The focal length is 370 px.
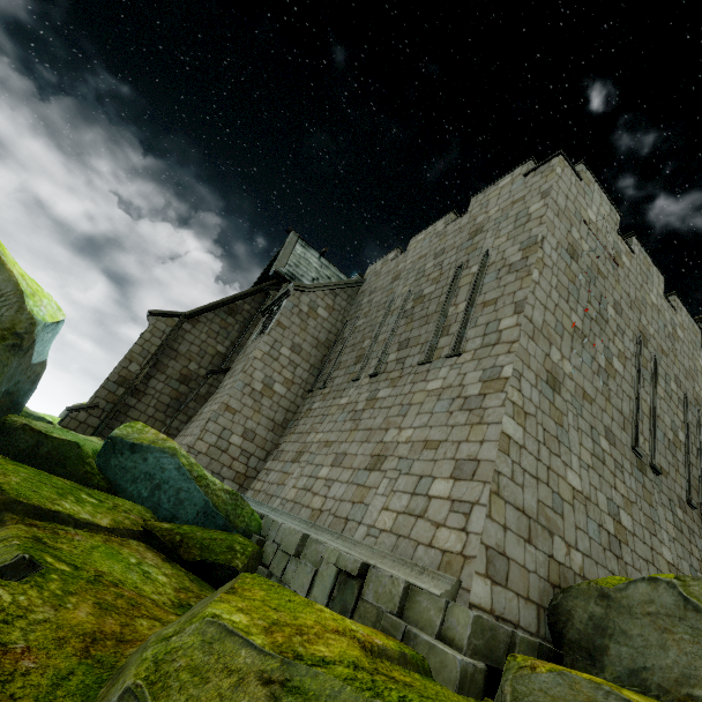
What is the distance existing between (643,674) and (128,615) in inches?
192

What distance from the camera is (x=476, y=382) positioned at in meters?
7.26

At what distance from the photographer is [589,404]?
27.1 feet

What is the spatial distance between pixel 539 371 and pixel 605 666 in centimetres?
465

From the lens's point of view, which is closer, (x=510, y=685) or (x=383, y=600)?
(x=510, y=685)

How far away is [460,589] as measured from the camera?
4.45m

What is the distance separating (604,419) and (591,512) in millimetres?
2698

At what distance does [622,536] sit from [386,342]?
7.44 m

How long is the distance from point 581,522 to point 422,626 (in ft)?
12.4

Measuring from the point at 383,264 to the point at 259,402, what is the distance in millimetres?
8182

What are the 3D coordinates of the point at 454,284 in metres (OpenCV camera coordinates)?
(3.02, -1.94, 10.74)

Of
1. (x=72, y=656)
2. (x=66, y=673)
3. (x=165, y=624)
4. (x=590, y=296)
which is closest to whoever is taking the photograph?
(x=66, y=673)

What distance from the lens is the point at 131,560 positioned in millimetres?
5050

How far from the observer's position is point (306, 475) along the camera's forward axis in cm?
965

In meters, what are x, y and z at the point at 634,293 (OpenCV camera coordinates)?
(8.55, -1.73, 11.04)

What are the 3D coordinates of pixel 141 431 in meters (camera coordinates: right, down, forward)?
(-4.80, 1.84, 8.53)

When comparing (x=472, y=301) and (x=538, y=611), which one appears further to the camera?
(x=472, y=301)

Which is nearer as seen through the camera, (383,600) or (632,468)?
(383,600)

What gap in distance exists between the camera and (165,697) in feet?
7.49

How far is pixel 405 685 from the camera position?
10.1ft

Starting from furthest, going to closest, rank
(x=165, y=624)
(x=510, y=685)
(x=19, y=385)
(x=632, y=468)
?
1. (x=632, y=468)
2. (x=19, y=385)
3. (x=165, y=624)
4. (x=510, y=685)

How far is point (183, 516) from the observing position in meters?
7.77

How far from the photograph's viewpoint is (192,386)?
54.2 ft
